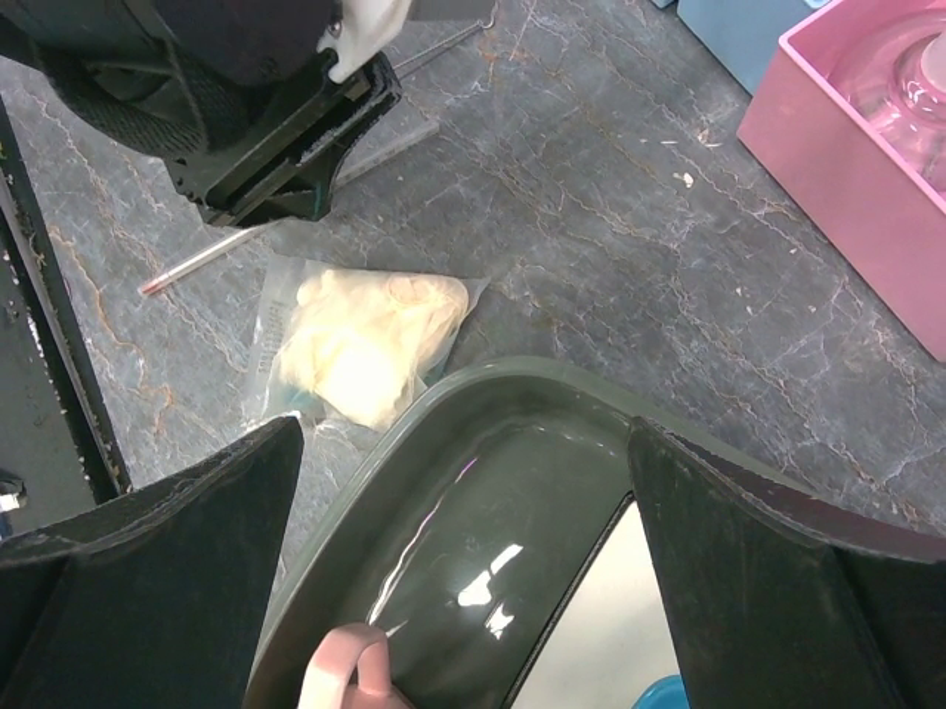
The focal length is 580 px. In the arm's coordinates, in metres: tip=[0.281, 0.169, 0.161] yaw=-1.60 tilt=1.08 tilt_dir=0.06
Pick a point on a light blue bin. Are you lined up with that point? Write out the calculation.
Light blue bin: at (741, 30)
Where the gripper would land if lowered straight down: (512, 455)
Offset right in the image ≈ 0.118 m
Offset up in the image ≈ 0.198 m
Image right, in the arm's axes = (cos(yaw), sin(yaw)) = (cos(-1.60), sin(-1.60)) = (-0.029, -1.000)
Image up, in the arm's axes = (-sin(yaw), cos(yaw)) = (1.000, -0.029)
Move = offset right × image right + offset up × image up = 0.118 × (-0.029, -1.000) + 0.198 × (1.000, -0.029) = (0.195, -0.124) m
Goal = tip + move = (0.281, 0.169) + (0.195, -0.124) = (0.476, 0.045) m
Length of the move = √(0.195² + (-0.124)²) = 0.231 m
Lined up (within 0.02 m)? 0.231 ≥ 0.02, so no
